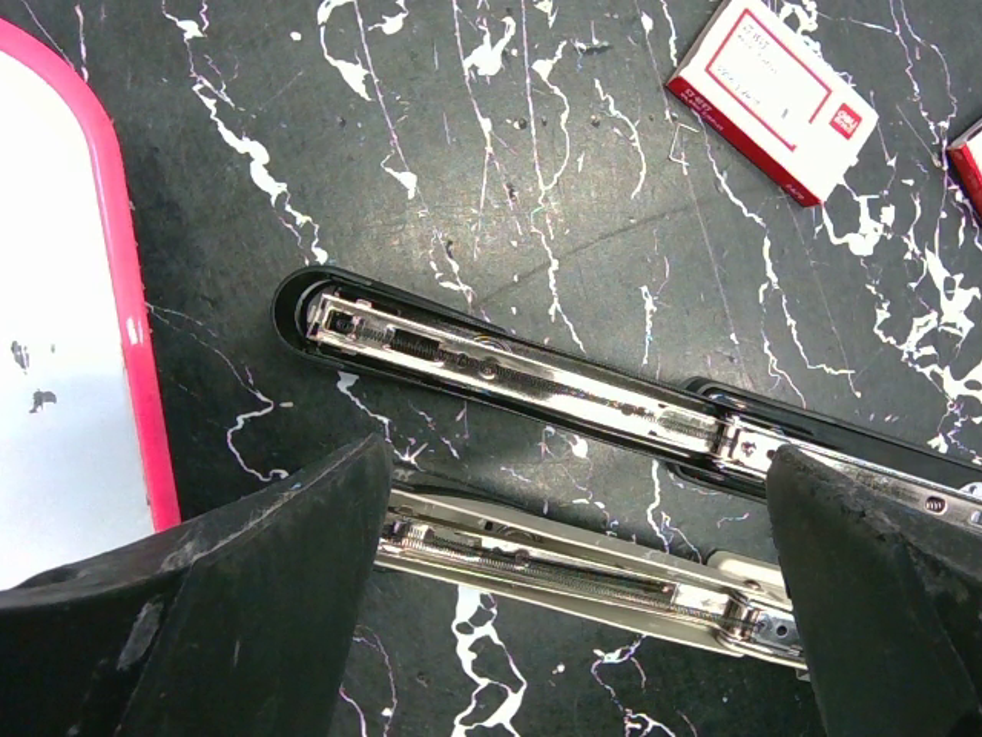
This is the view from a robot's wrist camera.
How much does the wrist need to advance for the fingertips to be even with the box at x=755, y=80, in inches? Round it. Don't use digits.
Five inches
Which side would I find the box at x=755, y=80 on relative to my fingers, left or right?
Right
